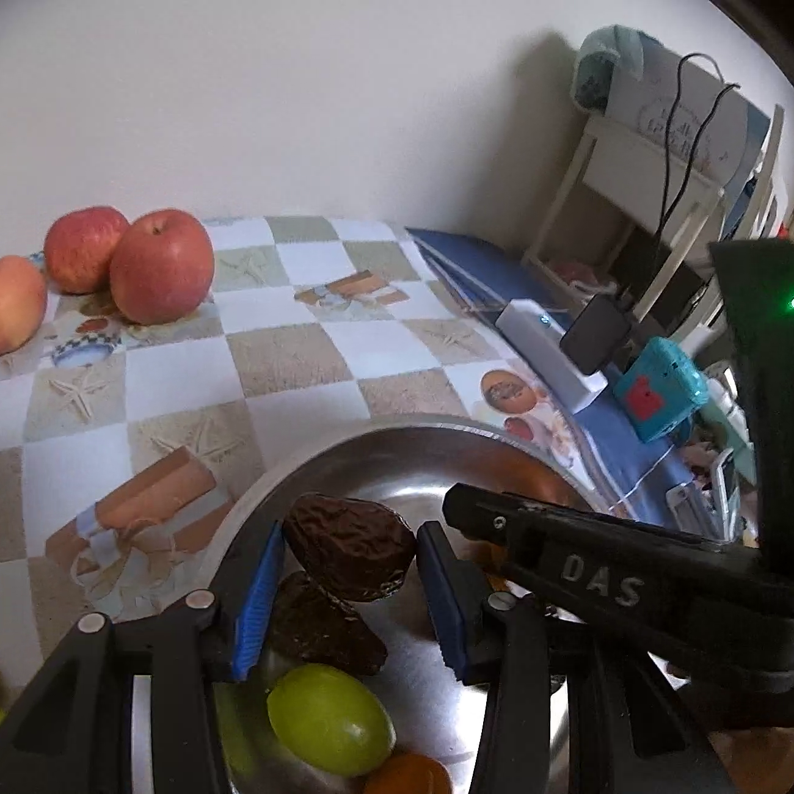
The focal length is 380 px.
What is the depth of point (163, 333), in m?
0.223
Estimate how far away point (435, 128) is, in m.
0.320
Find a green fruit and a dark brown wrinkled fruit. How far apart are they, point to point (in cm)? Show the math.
Green fruit: at (324, 715), depth ≈ 9.8 cm
Dark brown wrinkled fruit: at (355, 547), depth ≈ 10.3 cm
Offset across the image ≈ 6.2 cm
Depth offset = 10.3 - 9.8 = 0.5 cm
Total distance = sqrt(offset across the image^2 + depth offset^2) = sqrt(6.2^2 + 0.5^2) = 6.2 cm
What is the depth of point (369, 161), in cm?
33.8
